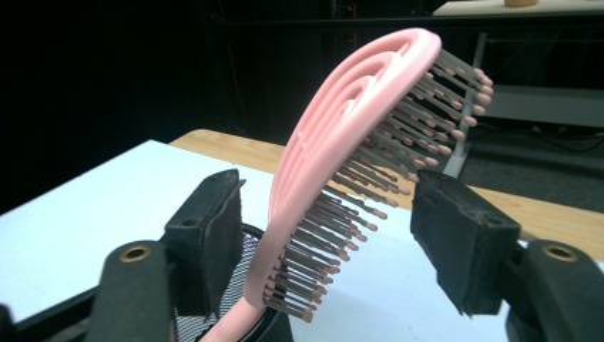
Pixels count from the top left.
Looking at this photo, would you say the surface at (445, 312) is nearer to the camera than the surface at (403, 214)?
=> Yes.
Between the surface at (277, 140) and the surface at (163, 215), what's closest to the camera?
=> The surface at (163, 215).
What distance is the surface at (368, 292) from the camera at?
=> 25.0 centimetres.
